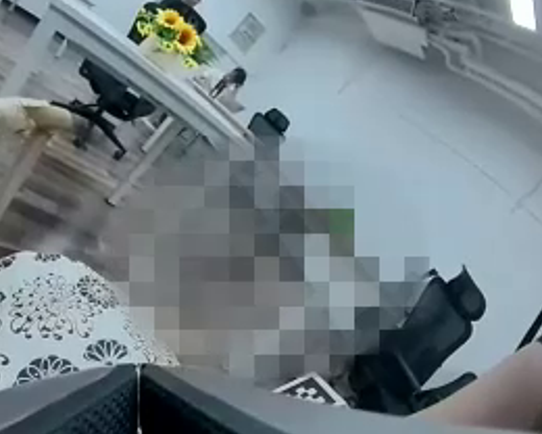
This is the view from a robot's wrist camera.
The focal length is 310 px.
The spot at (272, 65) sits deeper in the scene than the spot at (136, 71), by 450 centimeters.
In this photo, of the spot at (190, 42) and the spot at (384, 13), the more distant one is the spot at (384, 13).
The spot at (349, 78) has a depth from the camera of 442 centimeters.
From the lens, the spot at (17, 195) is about 99 centimeters away.
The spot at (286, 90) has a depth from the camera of 492 centimeters.
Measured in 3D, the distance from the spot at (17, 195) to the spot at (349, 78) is 442 centimeters.
